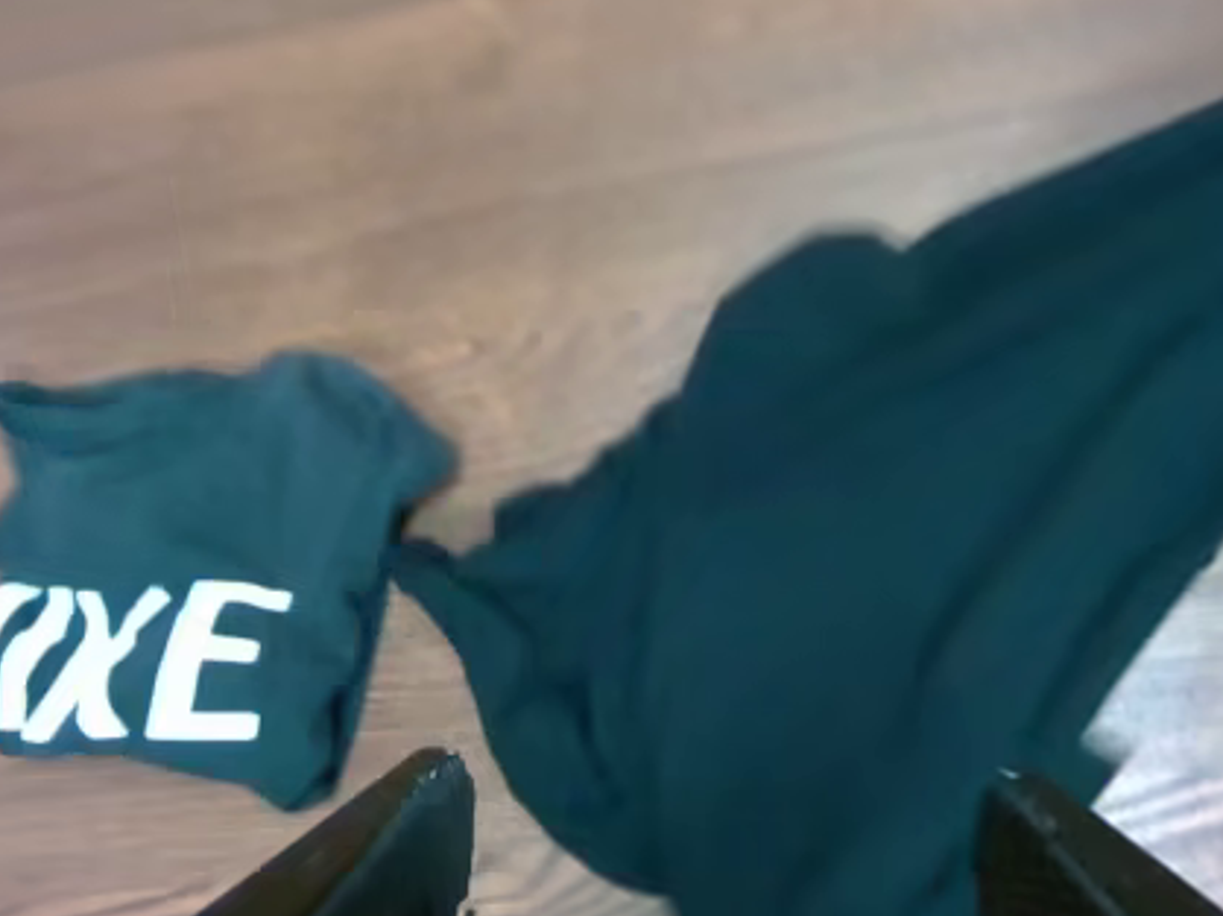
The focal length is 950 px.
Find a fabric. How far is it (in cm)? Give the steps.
Pixel: (191, 531)
Edge pixels: (151, 763), (225, 375)
Span in pixels = √((225 − 151)² + (763 − 375)²) = 395 px
Physical span ≈ 21.4 cm
Distance = focal length × physical span / span in pixels = 950 × 21.4 / 395 = 51.5 cm
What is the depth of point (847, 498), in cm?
48.9
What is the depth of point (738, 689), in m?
0.468
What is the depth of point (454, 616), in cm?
50.7
